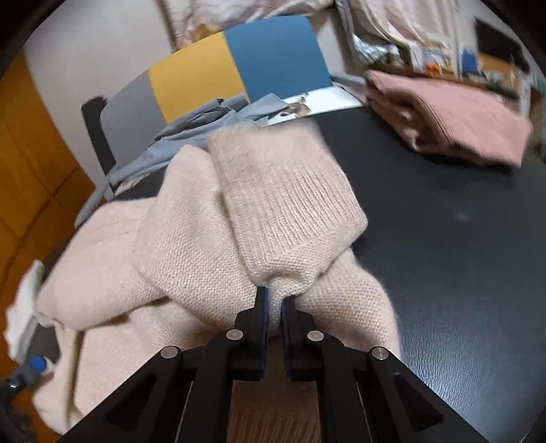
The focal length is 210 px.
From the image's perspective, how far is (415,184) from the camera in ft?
0.559

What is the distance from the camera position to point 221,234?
128 millimetres

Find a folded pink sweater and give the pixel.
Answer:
(450, 119)

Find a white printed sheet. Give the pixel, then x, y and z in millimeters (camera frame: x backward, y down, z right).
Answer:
(317,102), at (-606, -475, 155)

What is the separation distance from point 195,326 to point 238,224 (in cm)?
7.2

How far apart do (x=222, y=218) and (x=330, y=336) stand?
0.096 meters

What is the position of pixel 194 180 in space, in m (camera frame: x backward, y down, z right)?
(-0.155, -0.047, -0.062)

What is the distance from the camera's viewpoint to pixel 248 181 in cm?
14.1

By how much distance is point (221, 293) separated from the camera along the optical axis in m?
0.111

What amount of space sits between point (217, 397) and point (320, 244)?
0.091 meters

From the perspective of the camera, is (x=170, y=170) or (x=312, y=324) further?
(x=170, y=170)

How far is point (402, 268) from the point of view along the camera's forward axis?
12.6cm

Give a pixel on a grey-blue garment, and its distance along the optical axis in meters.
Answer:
[191, 133], 0.679 meters

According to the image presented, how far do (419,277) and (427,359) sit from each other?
5.7 centimetres

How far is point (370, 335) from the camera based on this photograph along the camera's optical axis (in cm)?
8.6

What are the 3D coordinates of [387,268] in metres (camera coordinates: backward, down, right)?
(-0.131, 0.021, 0.080)

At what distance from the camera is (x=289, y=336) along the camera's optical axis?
0.256 feet

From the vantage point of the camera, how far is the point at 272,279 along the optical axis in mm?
111

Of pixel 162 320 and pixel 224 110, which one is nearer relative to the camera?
pixel 162 320

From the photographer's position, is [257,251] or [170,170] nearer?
[257,251]
